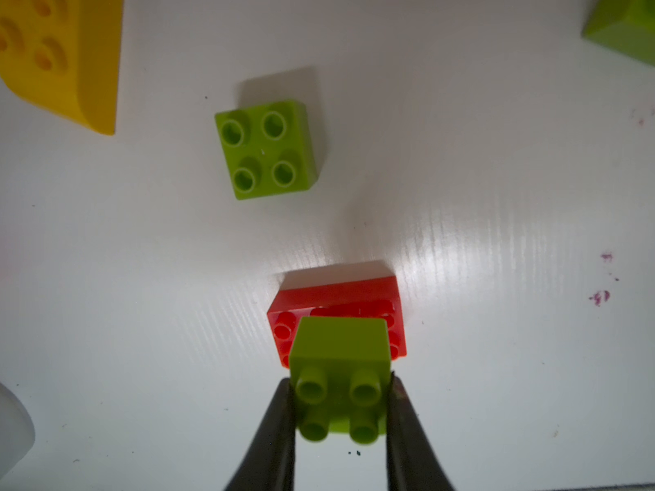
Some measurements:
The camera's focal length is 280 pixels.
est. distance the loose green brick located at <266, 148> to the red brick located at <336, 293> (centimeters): 7.0
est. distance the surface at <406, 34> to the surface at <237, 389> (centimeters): 19.7
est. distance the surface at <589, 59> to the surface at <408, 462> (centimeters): 14.9
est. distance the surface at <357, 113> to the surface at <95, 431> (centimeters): 26.1
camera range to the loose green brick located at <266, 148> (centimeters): 11.1
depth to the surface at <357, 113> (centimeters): 11.9
